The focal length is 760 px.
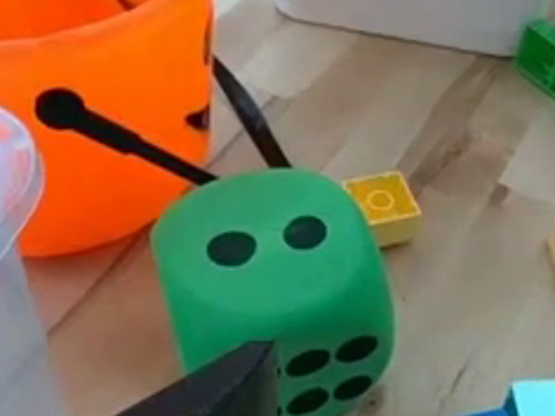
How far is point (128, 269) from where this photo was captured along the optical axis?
0.385 m

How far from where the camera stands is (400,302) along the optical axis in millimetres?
363

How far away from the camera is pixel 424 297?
364 mm

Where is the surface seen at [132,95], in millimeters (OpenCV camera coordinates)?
(-54, -44, 315)

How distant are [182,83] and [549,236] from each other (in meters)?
0.200

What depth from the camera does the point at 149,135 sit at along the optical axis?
13.31 inches

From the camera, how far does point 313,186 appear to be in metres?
0.304

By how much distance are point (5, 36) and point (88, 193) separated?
13.4 cm

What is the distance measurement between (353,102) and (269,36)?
8.4 cm

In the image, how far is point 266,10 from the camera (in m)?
0.534

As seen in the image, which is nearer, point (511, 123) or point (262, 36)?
point (511, 123)

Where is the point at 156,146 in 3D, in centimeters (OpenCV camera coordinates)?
(-4.5, -2.4, 31.4)

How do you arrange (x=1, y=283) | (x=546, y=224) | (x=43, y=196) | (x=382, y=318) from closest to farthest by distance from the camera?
1. (x=1, y=283)
2. (x=382, y=318)
3. (x=43, y=196)
4. (x=546, y=224)

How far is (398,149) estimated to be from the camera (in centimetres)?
43.7

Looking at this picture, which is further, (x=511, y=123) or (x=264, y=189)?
(x=511, y=123)

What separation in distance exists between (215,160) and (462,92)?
0.160 meters

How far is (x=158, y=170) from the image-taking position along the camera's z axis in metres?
0.361

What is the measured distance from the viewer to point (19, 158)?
0.223m

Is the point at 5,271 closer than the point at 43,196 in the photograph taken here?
Yes

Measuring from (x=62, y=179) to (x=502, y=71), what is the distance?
0.935 feet

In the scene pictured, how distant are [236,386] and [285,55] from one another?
42.7 centimetres

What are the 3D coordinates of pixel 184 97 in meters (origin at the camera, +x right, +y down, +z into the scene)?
(-0.038, -0.048, 0.346)

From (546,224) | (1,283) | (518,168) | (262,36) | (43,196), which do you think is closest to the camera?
(1,283)
